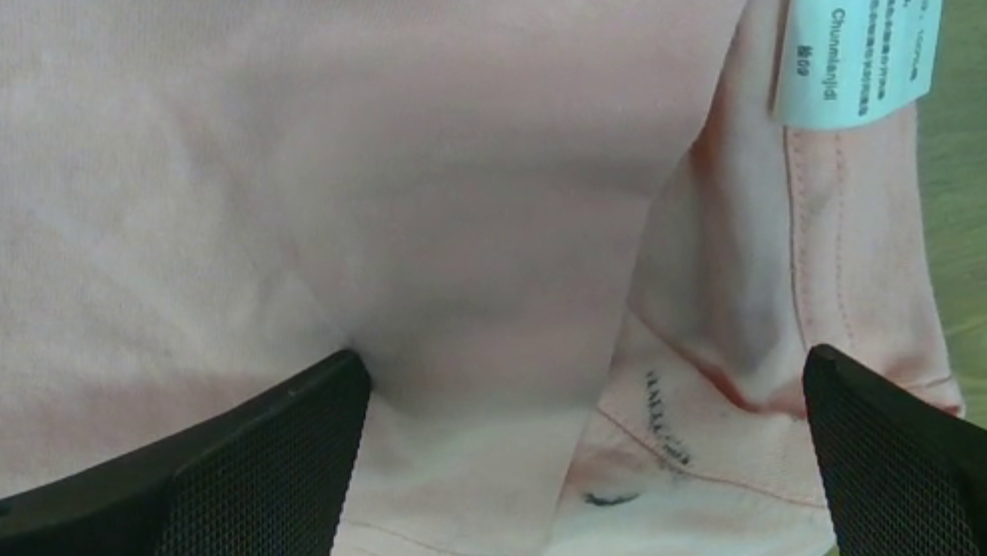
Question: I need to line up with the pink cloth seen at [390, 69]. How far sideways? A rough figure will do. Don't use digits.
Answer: left by three centimetres

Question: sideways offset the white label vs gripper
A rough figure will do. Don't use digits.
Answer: right by five centimetres

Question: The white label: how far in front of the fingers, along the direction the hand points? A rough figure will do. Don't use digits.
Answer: three centimetres

